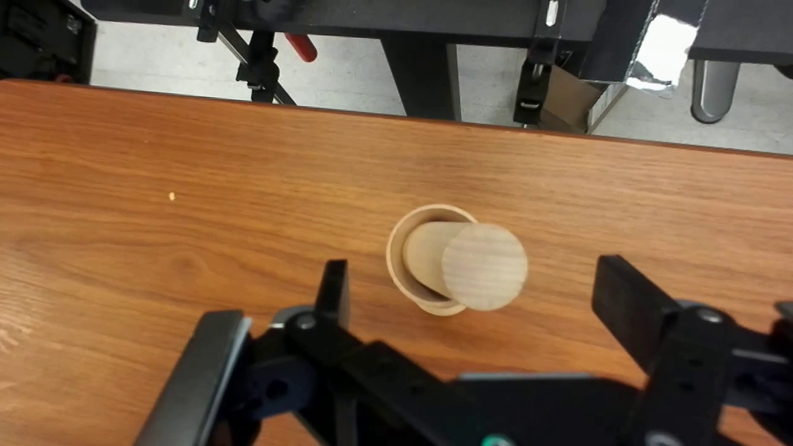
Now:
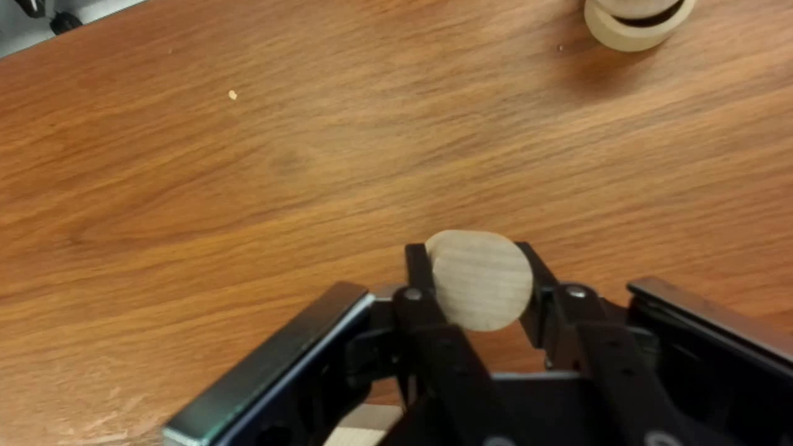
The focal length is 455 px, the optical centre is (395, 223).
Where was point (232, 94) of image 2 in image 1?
[171, 195]
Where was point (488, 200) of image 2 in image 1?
hidden
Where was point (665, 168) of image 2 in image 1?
hidden
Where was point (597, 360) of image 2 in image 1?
on the gripper
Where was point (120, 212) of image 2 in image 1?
[58, 241]
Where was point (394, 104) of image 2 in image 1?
[272, 262]
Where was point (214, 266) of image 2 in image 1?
[101, 314]
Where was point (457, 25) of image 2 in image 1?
[338, 226]
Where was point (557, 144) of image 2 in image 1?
hidden
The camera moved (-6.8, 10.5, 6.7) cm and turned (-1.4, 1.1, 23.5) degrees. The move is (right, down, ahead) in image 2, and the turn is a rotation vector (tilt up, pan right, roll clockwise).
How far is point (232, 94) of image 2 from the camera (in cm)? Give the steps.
Same point in image 1: (171, 195)
Lens distortion: small
Without the rotation = (171, 195) rotated by (1.4, -1.1, -23.5) degrees = (166, 278)
Shift in y = 278 − 94 = 184 px
Pixels from centre = 278 − 223 = 55 px
Depth = (focal length × move down − pixels from centre × move ahead) / shift = (455 × 10.5 − 55 × 6.7) / 184 = (4777.5 − 368.5) / 184 = 4409 / 184 = 24.0 cm
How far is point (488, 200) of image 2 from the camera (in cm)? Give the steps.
Same point in image 1: hidden, so can't triangulate
Depth by eye ≈ 20.7 cm
